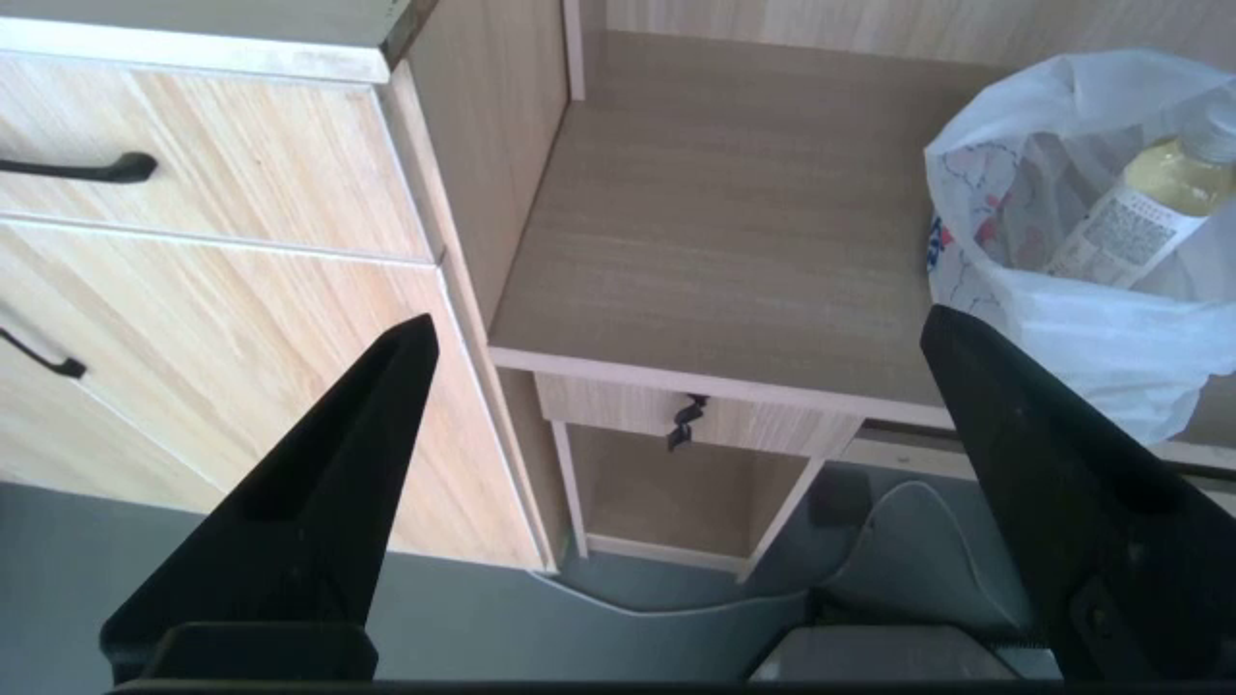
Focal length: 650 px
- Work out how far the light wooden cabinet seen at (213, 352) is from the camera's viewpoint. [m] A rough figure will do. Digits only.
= 0.57
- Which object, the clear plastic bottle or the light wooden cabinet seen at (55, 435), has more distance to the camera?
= light wooden cabinet
